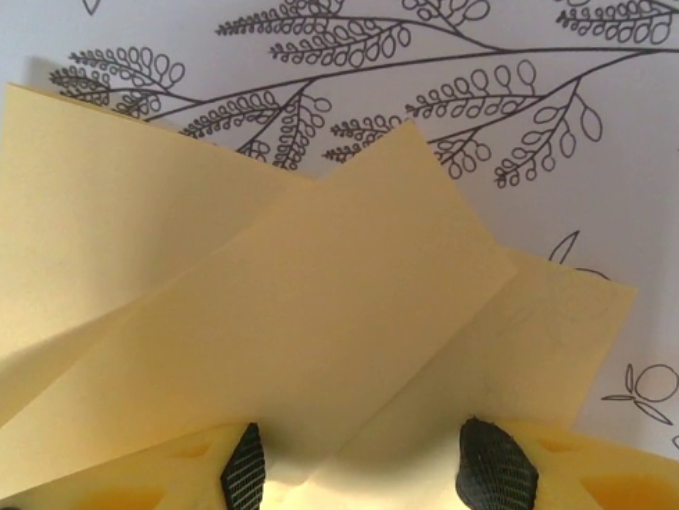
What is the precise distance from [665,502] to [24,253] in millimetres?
97

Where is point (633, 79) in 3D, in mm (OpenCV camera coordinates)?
(40, -24, 70)

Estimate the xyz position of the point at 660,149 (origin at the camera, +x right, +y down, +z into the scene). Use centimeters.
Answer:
(4.5, -1.5, 7.3)

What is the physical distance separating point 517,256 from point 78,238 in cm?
6.7

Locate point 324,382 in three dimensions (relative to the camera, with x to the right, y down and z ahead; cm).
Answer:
(-0.2, 2.0, 8.8)

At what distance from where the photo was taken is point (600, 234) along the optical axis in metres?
0.077

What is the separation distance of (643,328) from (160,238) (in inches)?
2.97

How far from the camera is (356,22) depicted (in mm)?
71

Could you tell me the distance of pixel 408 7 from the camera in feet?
0.230

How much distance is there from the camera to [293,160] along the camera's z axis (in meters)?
0.078

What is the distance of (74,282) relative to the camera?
87 millimetres

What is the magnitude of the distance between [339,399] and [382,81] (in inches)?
1.96

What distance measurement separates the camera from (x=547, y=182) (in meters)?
0.076

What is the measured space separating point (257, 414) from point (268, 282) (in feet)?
0.076

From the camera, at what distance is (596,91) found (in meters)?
0.071

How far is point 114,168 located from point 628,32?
0.074 meters

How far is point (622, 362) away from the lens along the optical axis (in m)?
0.084

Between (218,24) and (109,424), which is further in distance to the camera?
(109,424)

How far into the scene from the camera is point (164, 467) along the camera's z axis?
74 millimetres

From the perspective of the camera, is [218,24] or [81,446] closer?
[218,24]
